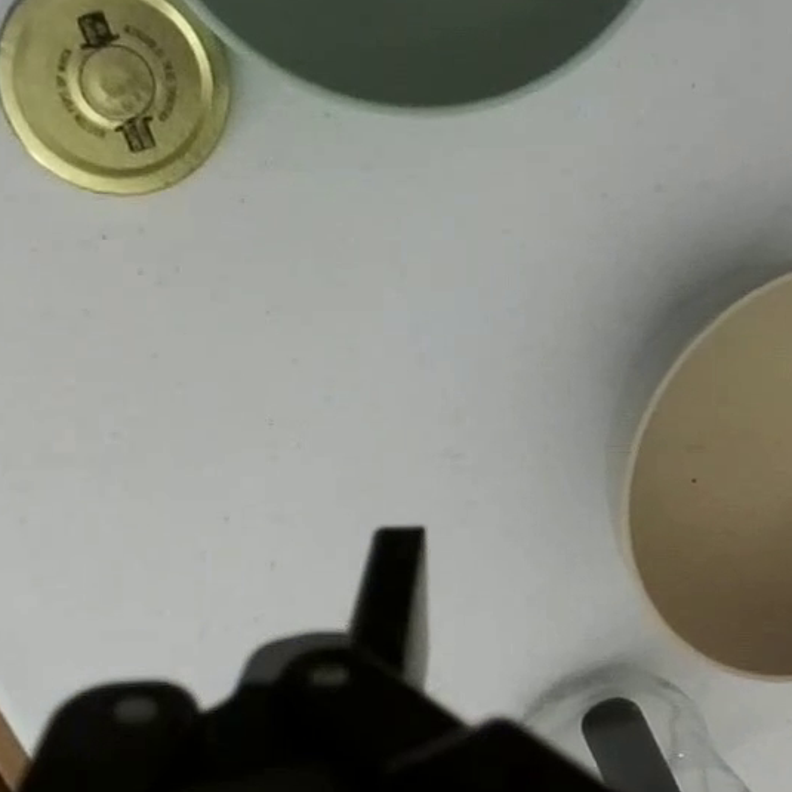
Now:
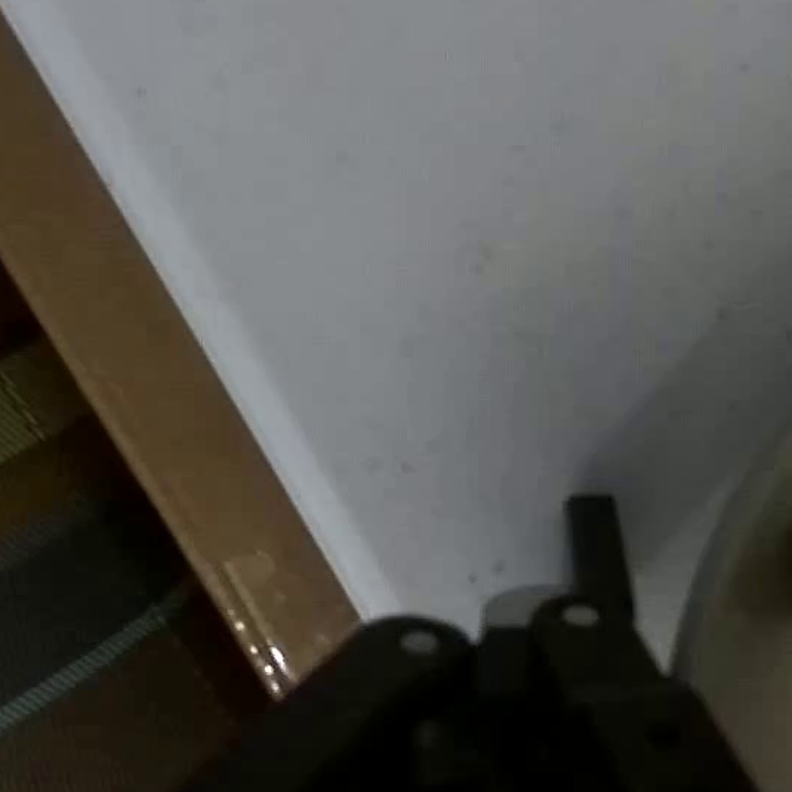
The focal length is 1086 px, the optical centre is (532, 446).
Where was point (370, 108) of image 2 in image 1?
out of view
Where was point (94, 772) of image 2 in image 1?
out of view
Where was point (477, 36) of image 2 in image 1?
out of view
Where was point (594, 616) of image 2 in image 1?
on the gripper
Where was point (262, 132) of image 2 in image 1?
out of view
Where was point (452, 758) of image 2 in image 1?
on the gripper
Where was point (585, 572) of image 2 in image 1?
on the gripper
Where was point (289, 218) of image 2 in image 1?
out of view
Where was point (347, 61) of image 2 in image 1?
out of view
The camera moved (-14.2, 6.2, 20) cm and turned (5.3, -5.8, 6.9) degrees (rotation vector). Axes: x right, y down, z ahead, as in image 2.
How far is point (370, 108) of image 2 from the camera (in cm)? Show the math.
Same point in image 1: out of view, so can't triangulate
Estimated depth: about 15.6 cm
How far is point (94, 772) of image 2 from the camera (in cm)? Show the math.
Same point in image 1: out of view, so can't triangulate
Estimated depth: about 22.1 cm
